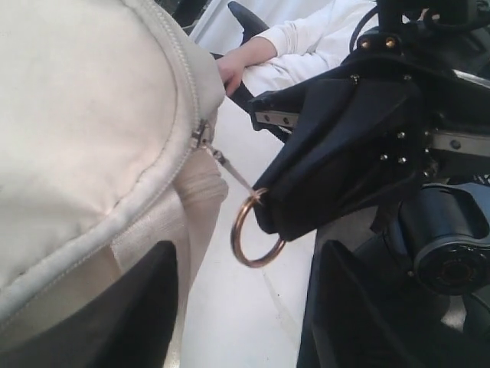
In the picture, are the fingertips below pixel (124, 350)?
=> no
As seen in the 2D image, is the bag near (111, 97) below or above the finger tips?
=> above
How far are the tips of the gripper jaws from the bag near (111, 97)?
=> 3.3 inches
